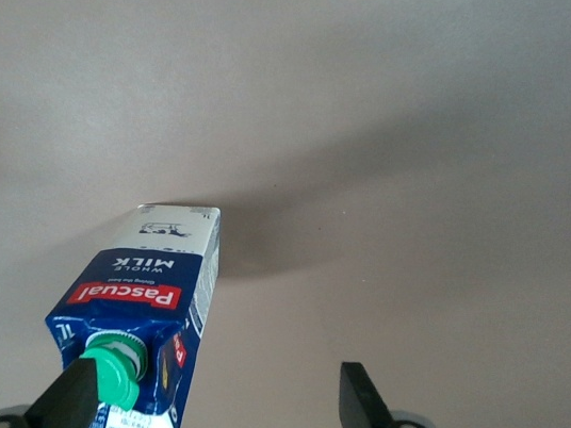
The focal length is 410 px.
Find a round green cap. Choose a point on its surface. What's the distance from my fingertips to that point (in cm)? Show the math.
Where the fingertips would meet: pixel (219, 385), depth ≈ 16.4 cm
Round green cap: pixel (119, 355), depth ≈ 19.1 cm
Forward = object depth - fingertip depth = 19.1 - 16.4 = 2.7 cm
Right of the fingertips ≈ -4.8 cm
Down from the fingertips ≈ -0.4 cm
Straight-line distance = √(forward² + right² + down²) = √(2.7² + (-4.8)² + (-0.4)²) = 5.5 cm
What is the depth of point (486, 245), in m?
0.387
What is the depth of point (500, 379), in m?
0.441
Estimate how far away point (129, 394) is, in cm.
19.1
